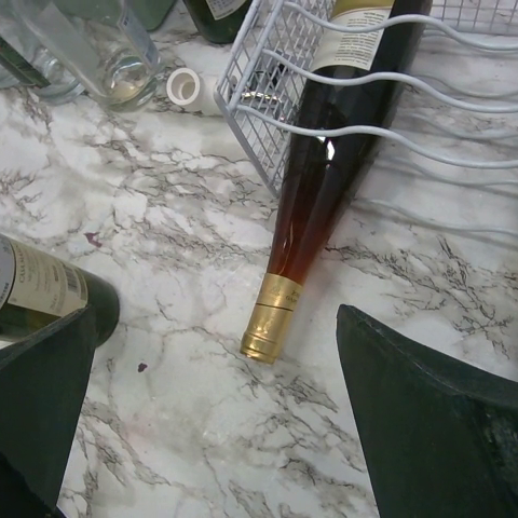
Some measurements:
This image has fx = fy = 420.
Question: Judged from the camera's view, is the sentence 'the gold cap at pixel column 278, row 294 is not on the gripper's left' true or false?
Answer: true

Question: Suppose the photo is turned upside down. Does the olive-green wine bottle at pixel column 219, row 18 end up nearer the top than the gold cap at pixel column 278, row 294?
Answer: no

